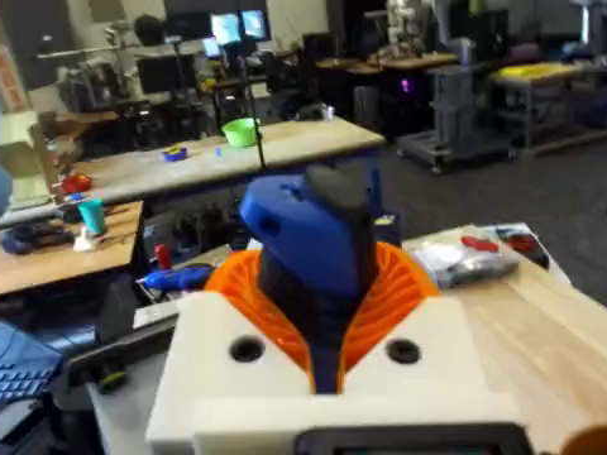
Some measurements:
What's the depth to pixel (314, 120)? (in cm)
287.5 centimetres
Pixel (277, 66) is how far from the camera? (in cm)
448.5 centimetres
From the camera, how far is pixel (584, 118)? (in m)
4.494 metres
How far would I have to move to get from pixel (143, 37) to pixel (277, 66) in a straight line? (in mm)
1241 millimetres
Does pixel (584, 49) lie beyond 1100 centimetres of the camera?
nope
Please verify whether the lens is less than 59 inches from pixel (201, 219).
nope
